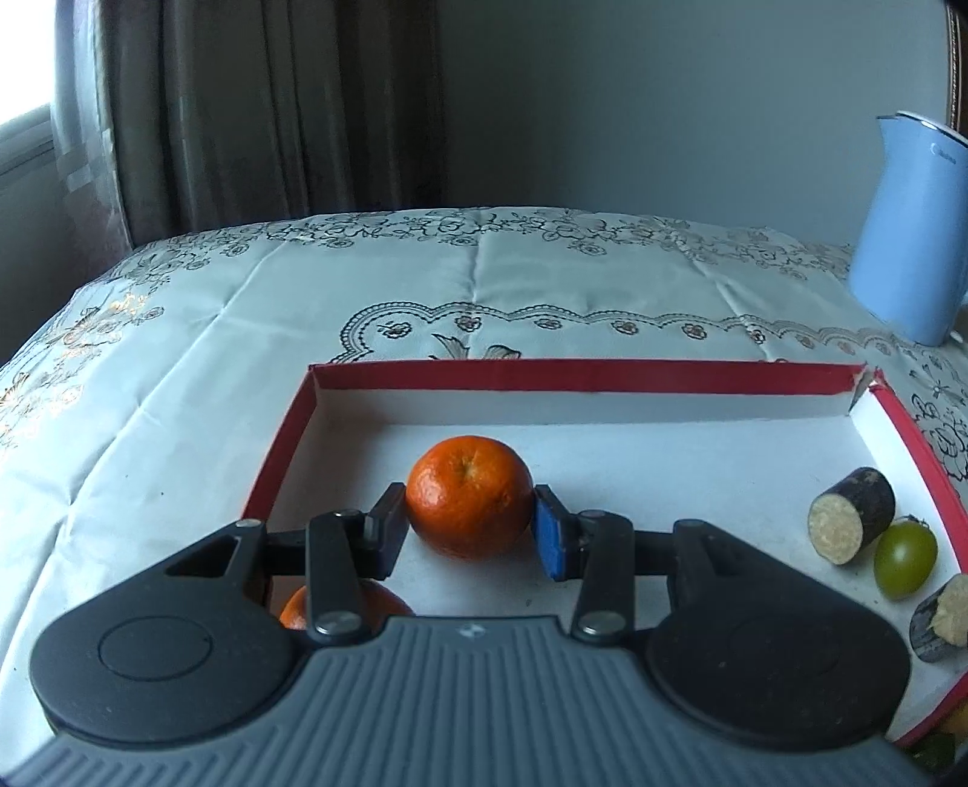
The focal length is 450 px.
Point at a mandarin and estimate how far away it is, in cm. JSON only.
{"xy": [469, 497], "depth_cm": 12.9}
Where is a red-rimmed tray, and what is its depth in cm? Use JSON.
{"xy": [581, 377], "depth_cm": 20.3}
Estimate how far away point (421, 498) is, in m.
0.134
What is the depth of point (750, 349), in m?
0.269
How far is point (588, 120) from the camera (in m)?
0.910
